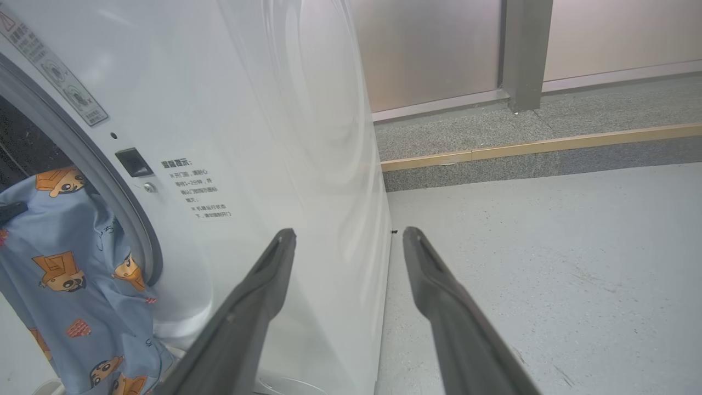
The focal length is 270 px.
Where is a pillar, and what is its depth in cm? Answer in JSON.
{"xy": [521, 54], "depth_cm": 84.8}
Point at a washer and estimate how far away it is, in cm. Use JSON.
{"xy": [264, 136], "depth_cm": 19.8}
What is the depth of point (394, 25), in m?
0.963
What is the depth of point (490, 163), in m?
0.828
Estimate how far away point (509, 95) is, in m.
0.968
